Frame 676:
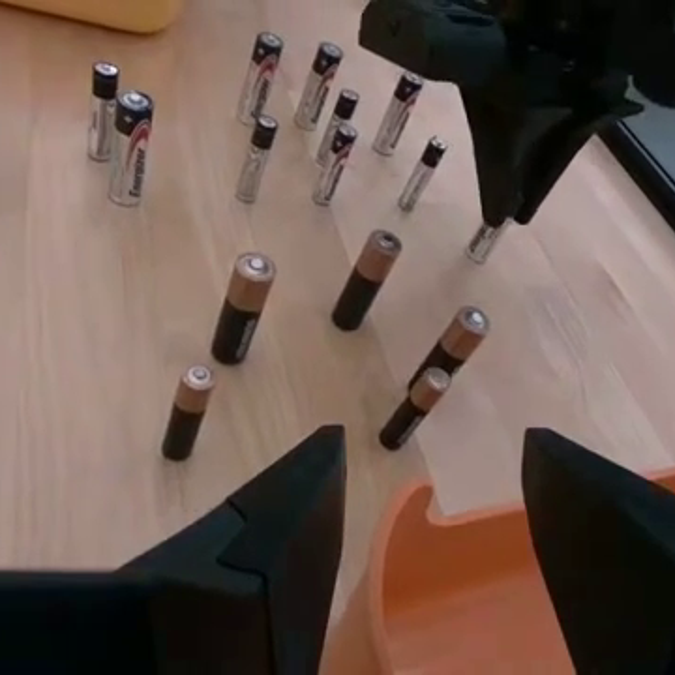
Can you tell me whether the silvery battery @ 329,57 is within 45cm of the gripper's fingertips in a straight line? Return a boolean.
true
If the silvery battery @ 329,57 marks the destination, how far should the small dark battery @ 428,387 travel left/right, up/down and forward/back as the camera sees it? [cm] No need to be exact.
left: 4cm, then up: 16cm, then forward: 11cm
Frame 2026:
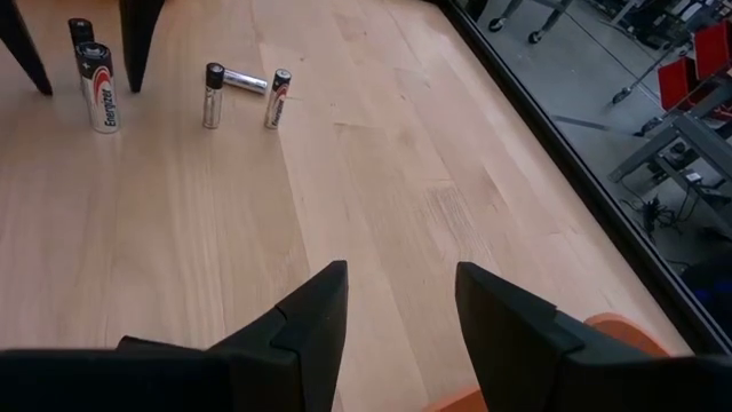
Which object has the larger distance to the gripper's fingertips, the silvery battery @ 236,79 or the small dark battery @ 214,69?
the silvery battery
